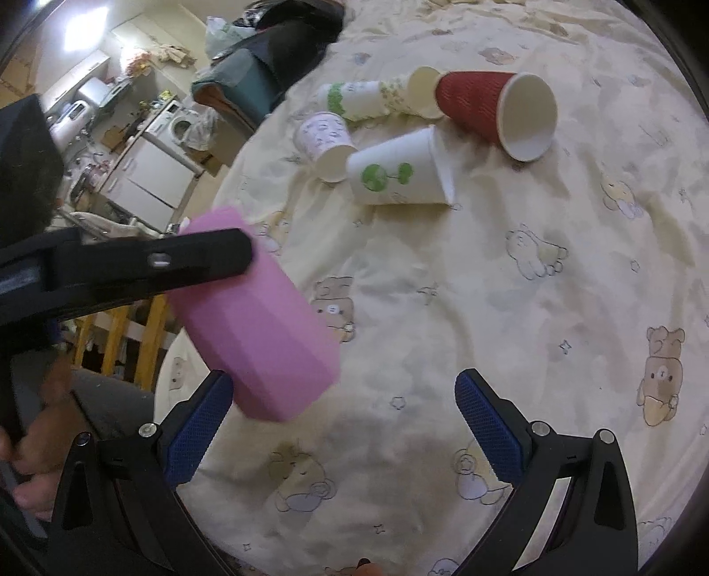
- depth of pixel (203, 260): 8.6 centimetres
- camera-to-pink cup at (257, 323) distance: 10.1 centimetres
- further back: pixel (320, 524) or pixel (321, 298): pixel (321, 298)
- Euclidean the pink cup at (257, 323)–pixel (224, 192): 33.4 centimetres
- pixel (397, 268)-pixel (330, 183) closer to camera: pixel (397, 268)
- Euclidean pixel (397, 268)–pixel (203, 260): 16.8 centimetres
